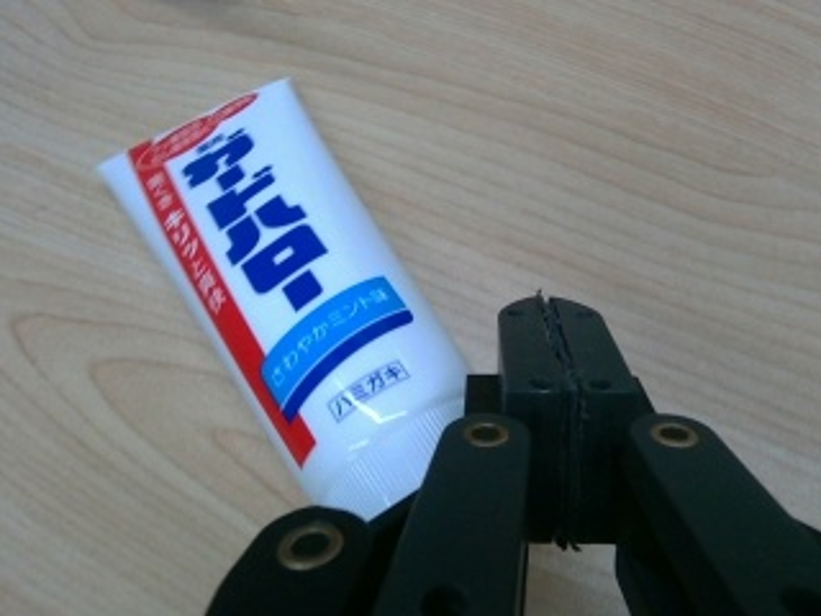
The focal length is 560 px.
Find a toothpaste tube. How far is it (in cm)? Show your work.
Pixel: (280, 301)
Opposite edges: (219, 352), (386, 246)
Apparent span = sqrt((386 - 219)^2 + (352 - 246)^2) = 198 px
True span ≈ 4.8 cm
Depth = focal length * true span / apparent span = 560 * 4.8 / 198 = 13.6 cm
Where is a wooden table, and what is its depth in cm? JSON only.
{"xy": [788, 165], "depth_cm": 16.5}
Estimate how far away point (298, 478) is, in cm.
12.7
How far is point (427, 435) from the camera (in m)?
0.101
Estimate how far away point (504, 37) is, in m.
0.189
